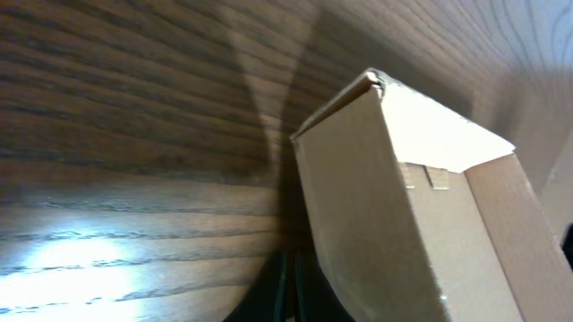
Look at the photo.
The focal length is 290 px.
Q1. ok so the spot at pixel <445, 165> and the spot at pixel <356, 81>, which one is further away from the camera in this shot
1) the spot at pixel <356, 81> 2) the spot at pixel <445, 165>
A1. 2

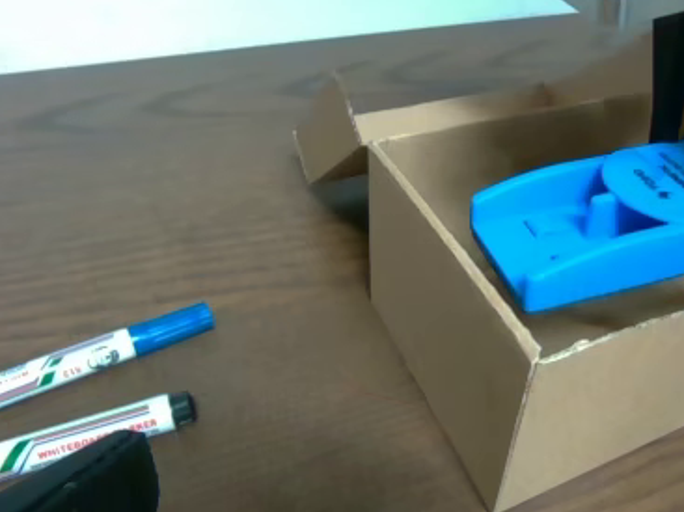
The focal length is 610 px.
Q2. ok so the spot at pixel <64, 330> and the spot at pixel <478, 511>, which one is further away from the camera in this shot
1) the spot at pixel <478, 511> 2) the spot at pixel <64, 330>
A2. 2

